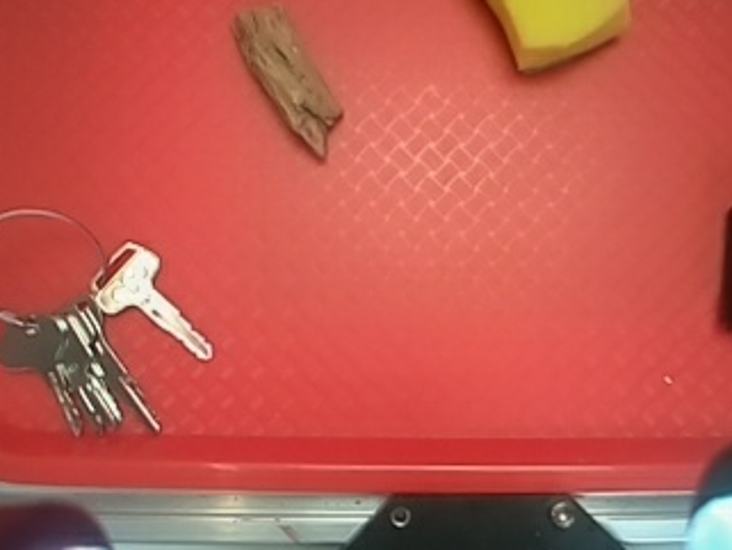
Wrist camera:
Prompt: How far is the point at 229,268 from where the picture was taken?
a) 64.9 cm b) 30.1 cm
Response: b

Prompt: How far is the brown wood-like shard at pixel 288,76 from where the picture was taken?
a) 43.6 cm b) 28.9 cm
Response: b

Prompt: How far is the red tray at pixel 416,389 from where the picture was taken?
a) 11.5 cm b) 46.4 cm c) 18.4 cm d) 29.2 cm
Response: d

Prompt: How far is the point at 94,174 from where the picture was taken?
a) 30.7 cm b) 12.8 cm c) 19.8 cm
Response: a

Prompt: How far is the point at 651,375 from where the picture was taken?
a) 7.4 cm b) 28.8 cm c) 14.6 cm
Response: b

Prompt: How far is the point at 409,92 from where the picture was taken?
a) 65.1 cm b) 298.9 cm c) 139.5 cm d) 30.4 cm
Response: d

